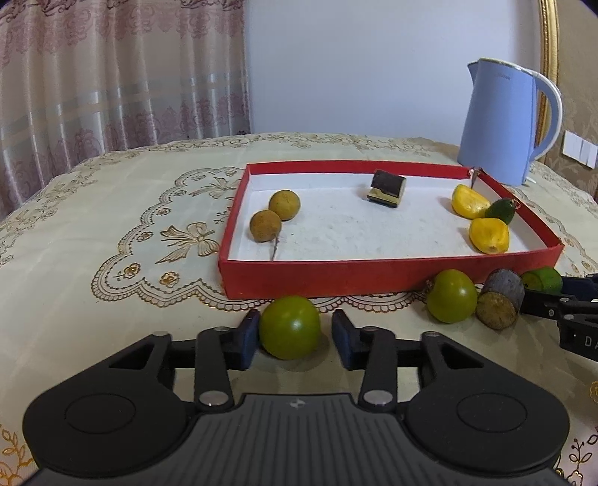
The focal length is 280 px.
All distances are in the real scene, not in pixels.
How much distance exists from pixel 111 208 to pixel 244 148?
27.0 cm

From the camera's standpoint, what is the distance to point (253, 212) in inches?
11.06

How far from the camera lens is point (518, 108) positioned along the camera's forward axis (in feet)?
1.080

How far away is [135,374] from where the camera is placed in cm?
6.3

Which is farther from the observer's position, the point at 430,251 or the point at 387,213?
the point at 387,213

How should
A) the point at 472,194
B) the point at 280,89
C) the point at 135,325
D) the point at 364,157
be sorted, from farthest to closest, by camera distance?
the point at 280,89 → the point at 364,157 → the point at 472,194 → the point at 135,325

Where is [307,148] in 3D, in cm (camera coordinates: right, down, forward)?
(1.8, -18.0, 48.4)

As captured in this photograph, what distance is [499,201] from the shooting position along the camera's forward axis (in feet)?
0.782

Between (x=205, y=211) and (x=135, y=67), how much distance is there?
2.673 ft

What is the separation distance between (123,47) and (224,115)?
611 mm

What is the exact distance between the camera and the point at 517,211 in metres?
0.255

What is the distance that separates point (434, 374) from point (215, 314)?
143 millimetres

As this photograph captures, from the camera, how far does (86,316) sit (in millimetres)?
166

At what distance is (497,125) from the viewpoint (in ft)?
1.205

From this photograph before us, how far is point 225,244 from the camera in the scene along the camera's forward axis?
0.187 metres

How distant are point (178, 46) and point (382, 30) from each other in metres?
0.815

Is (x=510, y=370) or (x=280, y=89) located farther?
(x=280, y=89)

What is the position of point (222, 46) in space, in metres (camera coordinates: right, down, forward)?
(-0.335, -0.904, 0.981)

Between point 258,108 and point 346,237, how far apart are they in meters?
1.201

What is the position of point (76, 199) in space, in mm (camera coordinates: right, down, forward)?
(-364, -81, 350)

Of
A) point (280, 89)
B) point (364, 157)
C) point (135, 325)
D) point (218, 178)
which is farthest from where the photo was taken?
point (280, 89)

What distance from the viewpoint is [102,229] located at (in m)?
0.269

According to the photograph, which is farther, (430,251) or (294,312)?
(430,251)
